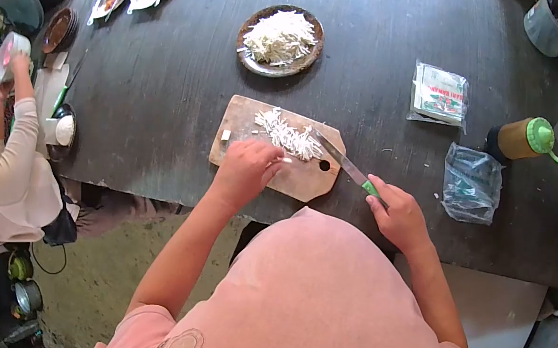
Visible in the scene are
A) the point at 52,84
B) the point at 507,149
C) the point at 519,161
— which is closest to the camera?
the point at 507,149

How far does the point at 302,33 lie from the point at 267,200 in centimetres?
38.1

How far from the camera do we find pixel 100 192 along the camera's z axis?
0.94 metres

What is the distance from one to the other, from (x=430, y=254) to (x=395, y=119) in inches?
11.07

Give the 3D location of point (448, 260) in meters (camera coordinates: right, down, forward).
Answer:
(0.369, 0.172, 0.525)

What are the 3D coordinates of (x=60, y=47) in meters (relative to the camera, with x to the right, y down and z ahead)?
(-0.838, -0.549, 0.820)

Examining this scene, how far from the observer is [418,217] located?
0.46m

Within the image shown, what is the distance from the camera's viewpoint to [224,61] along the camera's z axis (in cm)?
64.9

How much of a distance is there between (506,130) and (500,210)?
0.19 m

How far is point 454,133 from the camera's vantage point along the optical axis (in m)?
0.54

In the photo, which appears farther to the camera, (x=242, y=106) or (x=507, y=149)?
(x=242, y=106)

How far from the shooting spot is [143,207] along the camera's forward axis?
4.169 feet

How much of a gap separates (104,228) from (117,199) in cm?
13.5

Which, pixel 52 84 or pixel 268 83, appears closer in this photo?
pixel 268 83

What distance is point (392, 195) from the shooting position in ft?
1.59

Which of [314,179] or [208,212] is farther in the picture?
[314,179]

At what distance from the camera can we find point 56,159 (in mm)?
788

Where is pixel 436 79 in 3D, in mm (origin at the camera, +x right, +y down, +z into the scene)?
(320, -208, 514)

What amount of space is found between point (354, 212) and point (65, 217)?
958 millimetres

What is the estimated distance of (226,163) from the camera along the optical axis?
0.51 m

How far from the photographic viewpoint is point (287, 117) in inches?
23.40

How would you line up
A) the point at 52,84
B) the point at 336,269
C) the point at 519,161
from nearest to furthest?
the point at 336,269 → the point at 519,161 → the point at 52,84

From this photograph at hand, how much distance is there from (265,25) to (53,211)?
874 millimetres
